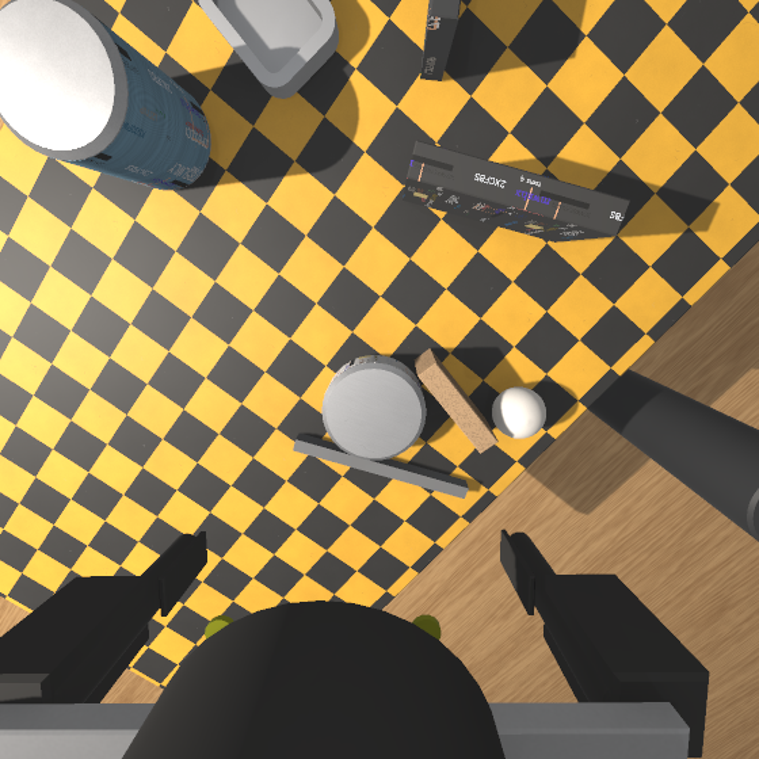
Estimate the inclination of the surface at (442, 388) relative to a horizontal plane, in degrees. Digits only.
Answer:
1
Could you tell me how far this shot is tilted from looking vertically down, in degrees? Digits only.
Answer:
16
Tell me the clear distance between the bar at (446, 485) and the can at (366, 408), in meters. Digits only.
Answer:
0.008
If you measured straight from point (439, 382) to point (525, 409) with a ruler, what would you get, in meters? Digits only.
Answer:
0.074
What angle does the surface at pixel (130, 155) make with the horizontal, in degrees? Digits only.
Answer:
90
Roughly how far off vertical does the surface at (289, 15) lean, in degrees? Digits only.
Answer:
90
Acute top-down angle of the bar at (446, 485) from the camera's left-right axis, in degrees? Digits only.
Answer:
17
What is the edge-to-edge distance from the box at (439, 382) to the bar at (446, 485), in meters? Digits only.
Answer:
0.050
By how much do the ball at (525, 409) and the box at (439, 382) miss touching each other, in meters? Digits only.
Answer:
0.005
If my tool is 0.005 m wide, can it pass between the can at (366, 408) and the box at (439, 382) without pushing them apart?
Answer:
Yes.
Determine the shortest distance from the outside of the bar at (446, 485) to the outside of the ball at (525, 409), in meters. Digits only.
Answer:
0.063
